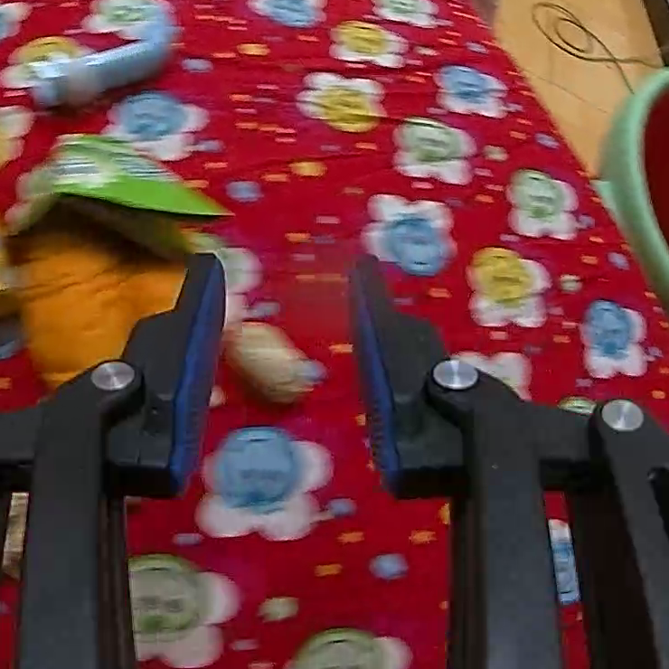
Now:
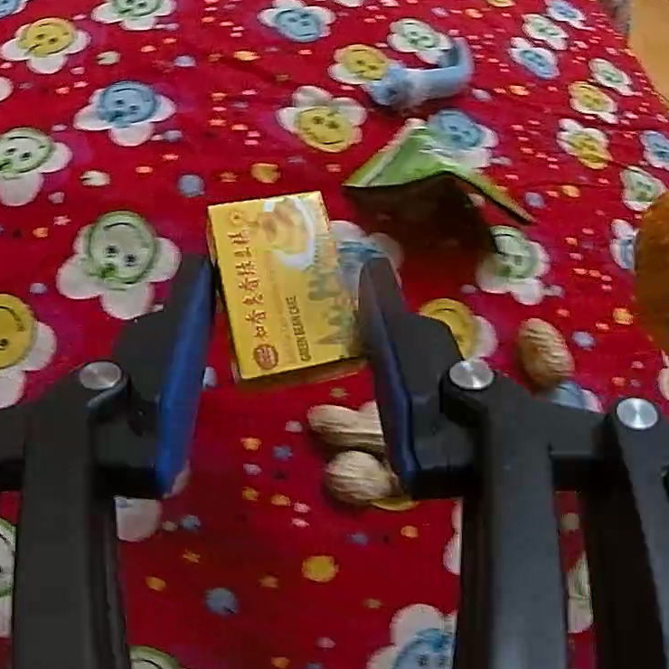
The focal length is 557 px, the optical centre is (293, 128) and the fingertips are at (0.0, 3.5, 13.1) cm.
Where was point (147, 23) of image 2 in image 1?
out of view
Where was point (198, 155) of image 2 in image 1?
out of view
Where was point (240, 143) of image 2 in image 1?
out of view
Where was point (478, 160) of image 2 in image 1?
[169, 152]
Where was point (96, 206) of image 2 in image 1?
out of view
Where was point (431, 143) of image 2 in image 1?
[71, 156]
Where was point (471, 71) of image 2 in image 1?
[176, 42]
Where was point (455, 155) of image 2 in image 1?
[134, 152]
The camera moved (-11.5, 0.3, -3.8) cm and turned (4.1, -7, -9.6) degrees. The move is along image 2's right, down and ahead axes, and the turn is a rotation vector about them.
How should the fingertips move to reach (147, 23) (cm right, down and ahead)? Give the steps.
In image 1: out of view, so can't triangulate
Depth ≈ 26.9 cm
Right of the camera ≈ -7.3 cm
Down from the camera ≈ -5.2 cm
Offset = (right, down, depth) - fingertips = (-7.3, -5.2, 26.9) - (0.0, 3.5, 13.1) = (-7.3, -8.7, 13.8) cm
Would closing now pinch that exact spot? no
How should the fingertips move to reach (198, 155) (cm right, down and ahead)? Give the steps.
In image 1: out of view, so can't triangulate
Depth ≈ 22.1 cm
Right of the camera = (x - centre x) × depth / focal length = (198 - 293) × 22.1 / 557 = -3.8 cm
Down from the camera = (y - centre y) × depth / focal length = (155 - 128) × 22.1 / 557 = 1.1 cm
Offset = (right, down, depth) - fingertips = (-3.8, 1.1, 22.1) - (0.0, 3.5, 13.1) = (-3.8, -2.4, 9.0) cm
Would closing now pinch that exact spot? no
